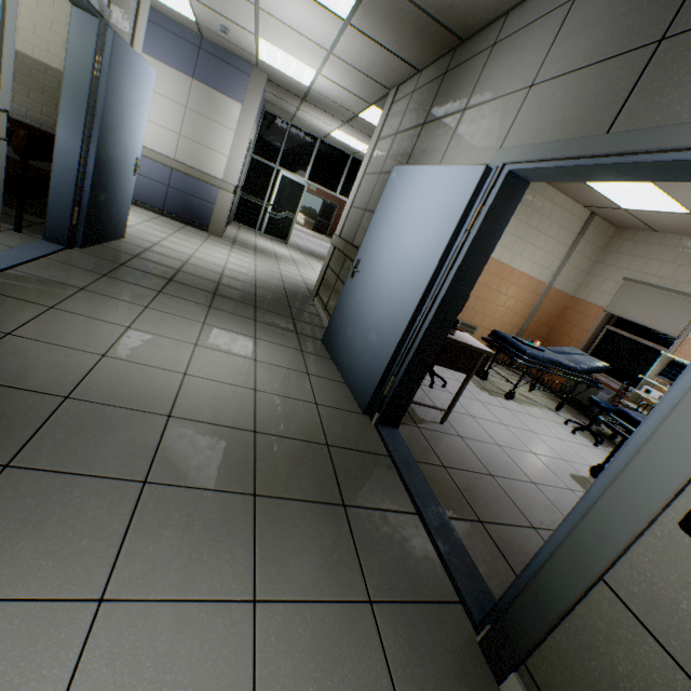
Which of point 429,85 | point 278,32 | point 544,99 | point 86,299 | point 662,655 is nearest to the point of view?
point 662,655

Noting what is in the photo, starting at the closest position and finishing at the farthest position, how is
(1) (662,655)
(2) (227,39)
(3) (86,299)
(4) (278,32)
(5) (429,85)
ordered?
1. (1) (662,655)
2. (3) (86,299)
3. (5) (429,85)
4. (4) (278,32)
5. (2) (227,39)

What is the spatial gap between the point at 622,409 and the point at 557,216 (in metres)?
4.27

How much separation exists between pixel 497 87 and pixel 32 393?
3582 mm

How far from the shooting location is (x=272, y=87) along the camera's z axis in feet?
24.5

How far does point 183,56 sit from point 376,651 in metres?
8.72

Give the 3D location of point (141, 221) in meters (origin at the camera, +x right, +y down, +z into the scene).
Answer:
(-3.57, -2.17, 6.06)

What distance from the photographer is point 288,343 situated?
371 centimetres

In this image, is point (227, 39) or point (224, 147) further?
point (224, 147)

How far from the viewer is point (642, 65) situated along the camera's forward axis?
5.14 feet

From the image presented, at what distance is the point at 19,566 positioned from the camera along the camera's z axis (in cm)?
111

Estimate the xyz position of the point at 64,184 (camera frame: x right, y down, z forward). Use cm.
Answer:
(-274, -157, 337)

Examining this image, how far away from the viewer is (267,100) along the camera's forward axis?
8789 mm

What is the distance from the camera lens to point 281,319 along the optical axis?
434 cm

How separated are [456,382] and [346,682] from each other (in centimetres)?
408

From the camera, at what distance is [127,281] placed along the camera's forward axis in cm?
350

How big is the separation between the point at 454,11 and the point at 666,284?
5.40m

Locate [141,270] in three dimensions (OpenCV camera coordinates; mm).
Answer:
(-2314, -853, 3928)

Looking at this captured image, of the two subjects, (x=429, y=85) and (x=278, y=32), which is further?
(x=278, y=32)

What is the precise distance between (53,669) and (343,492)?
1.32 meters

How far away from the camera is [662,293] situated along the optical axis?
558 centimetres

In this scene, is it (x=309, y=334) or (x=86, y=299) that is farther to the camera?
(x=309, y=334)

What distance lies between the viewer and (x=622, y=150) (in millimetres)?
1515
